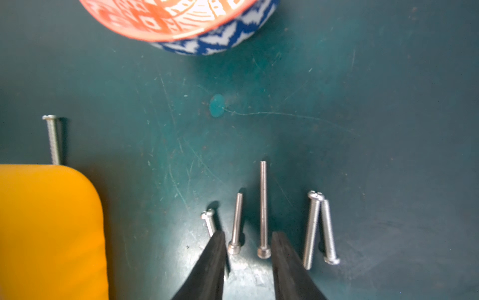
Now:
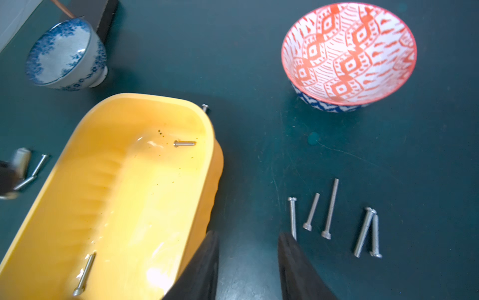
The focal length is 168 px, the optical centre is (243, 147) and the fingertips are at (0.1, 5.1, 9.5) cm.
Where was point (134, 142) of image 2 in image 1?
out of view
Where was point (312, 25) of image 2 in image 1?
out of view
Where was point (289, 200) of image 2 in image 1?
[203, 218]
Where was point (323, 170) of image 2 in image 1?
[242, 152]
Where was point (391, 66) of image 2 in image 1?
out of view
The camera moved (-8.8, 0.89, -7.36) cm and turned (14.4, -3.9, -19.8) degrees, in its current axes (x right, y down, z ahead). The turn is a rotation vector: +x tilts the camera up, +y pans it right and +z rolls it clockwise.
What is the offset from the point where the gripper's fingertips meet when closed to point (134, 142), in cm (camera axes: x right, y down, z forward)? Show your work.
Match in image 1: out of view, so can't triangulate
Estimated depth ≈ 23.5 cm
Right of the camera = (x - centre x) · depth / focal length = (134 - 243) · 23.5 / 168 = -15.2 cm
Down from the camera = (y - centre y) · depth / focal length = (142 - 147) · 23.5 / 168 = -0.7 cm
From the fingertips = (right, down, depth) - fingertips = (-15.2, -0.7, 23.5) - (0.1, 5.1, 9.5) = (-15.3, -5.8, 14.0) cm
Between the fingers? no
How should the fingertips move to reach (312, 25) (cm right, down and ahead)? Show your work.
Match in image 1: out of view, so can't triangulate
Estimated depth ≈ 19.3 cm
Right of the camera ≈ 8.0 cm
Down from the camera ≈ -13.0 cm
From the fingertips = (right, down, depth) - fingertips = (8.0, -13.0, 19.3) - (0.1, 5.1, 9.5) = (7.9, -18.1, 9.8) cm
Between the fingers? no
